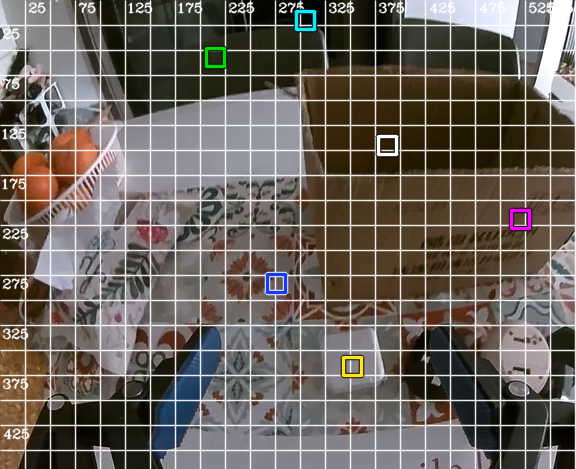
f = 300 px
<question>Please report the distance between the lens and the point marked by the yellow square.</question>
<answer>approximately 19.9 cm</answer>
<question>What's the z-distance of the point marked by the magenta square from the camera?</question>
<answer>approximately 16.5 cm</answer>
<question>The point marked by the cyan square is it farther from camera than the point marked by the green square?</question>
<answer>yes</answer>
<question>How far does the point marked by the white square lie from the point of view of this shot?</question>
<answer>approximately 28.8 cm</answer>
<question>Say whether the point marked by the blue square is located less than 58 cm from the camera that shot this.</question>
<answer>yes</answer>
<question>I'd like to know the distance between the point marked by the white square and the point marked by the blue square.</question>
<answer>approximately 17.7 cm</answer>
